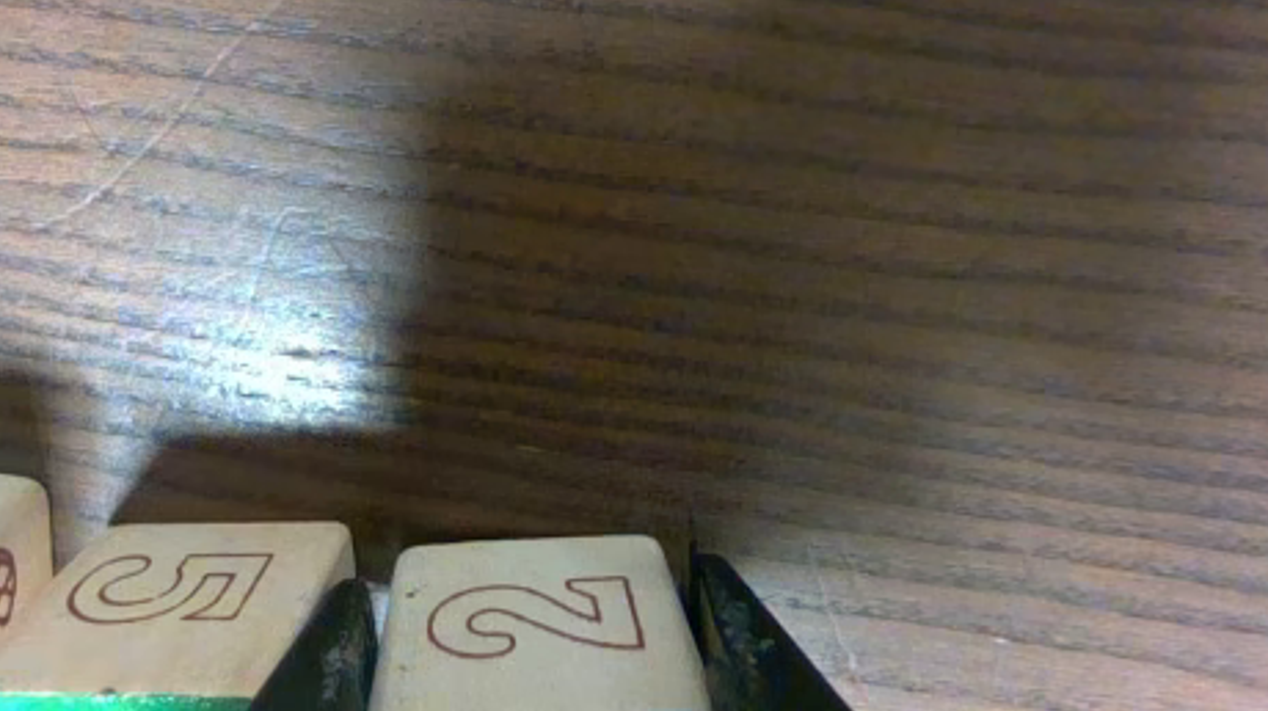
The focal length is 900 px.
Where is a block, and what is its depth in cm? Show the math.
Position in the image: (536, 704)
Edges: (376, 680), (701, 680)
Size in pixels = 701 − 376 = 325 px
True size ≈ 2.8 cm
Distance from the camera = focal length × true size / size in pixels = 900 × 2.8 / 325 = 7.8 cm
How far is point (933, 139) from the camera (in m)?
0.088
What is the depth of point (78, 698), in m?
0.077
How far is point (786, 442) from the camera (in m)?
0.098
